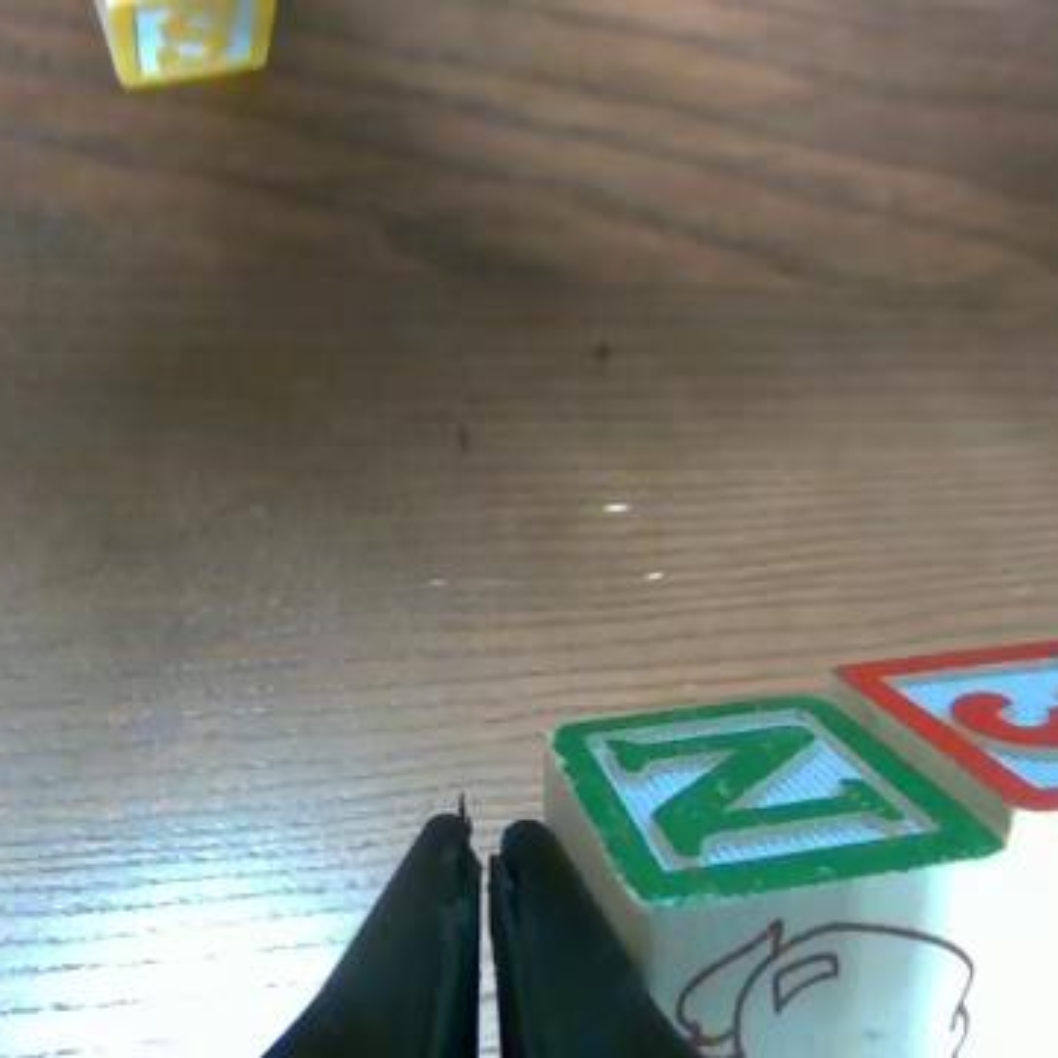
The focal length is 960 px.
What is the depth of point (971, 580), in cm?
24.4
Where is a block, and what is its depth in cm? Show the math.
Location: (207, 54)
Opposite edges: (110, 45), (268, 45)
Apparent size = 268 − 110 = 158 px
True size ≈ 3.0 cm
Depth = focal length × true size / apparent size = 960 × 3.0 / 158 = 18.2 cm
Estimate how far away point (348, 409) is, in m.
0.20
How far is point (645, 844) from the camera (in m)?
0.07
